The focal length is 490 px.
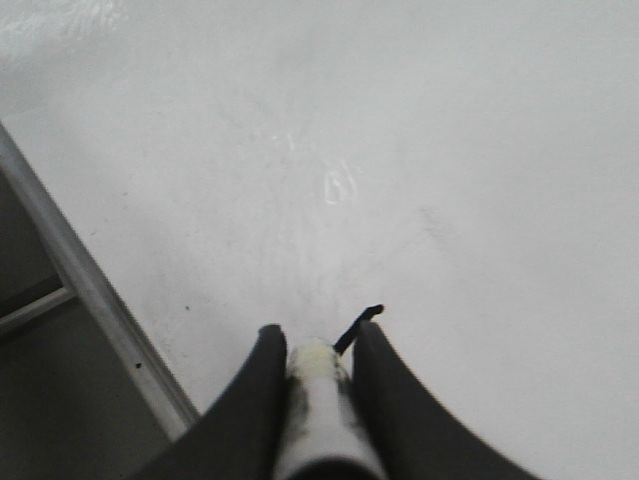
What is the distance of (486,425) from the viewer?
172mm

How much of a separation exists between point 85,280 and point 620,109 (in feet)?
0.887

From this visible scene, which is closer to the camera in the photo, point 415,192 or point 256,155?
point 415,192

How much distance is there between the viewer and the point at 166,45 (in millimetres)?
285

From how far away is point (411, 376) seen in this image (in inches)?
3.44

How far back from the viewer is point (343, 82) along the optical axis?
22.3 centimetres

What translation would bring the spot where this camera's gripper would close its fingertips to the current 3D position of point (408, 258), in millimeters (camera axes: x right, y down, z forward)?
(33, -20, 77)

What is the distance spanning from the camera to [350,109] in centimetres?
21.9

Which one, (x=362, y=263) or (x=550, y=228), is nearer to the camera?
(x=550, y=228)

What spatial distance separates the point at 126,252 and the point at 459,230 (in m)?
0.183

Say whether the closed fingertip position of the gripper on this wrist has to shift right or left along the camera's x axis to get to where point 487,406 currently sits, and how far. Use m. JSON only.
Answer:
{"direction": "right", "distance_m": 0.057}

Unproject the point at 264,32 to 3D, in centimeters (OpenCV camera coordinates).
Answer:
(-3.0, -10.1, 25.2)

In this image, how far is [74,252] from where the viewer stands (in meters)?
0.289

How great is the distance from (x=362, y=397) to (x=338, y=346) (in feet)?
0.378

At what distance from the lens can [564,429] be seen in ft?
0.528

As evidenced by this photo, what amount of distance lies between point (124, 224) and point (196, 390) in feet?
0.339

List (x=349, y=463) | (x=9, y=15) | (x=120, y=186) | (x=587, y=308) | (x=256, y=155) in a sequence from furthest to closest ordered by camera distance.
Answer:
(x=9, y=15)
(x=120, y=186)
(x=256, y=155)
(x=587, y=308)
(x=349, y=463)

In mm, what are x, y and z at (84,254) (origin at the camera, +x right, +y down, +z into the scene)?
(-139, 15, 286)

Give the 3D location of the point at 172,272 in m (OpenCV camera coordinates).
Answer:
(-0.078, 0.022, 0.253)

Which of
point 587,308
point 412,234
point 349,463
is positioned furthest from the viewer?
point 412,234

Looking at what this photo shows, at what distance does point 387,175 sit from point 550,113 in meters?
0.064

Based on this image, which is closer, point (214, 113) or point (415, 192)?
point (415, 192)

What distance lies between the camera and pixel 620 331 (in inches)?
6.20

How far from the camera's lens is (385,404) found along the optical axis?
0.255ft

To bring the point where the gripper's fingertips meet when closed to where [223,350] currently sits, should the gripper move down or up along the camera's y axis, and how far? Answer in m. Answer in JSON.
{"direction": "down", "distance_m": 0.025}

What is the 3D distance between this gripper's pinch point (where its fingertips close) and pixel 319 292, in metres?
0.094

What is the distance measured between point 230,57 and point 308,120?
66 millimetres
